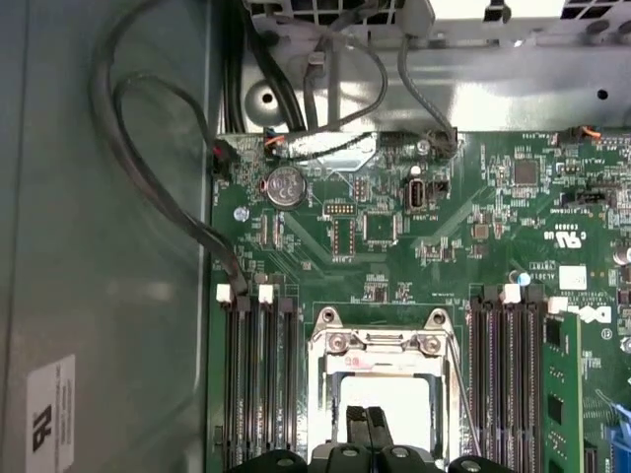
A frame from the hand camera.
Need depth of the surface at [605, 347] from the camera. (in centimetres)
20.0
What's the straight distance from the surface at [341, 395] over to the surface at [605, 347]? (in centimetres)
13.9
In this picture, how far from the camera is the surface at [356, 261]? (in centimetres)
20.0
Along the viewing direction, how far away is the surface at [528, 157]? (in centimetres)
20.1
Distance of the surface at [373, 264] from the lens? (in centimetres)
20.0
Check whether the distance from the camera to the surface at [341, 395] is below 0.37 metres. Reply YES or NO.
YES
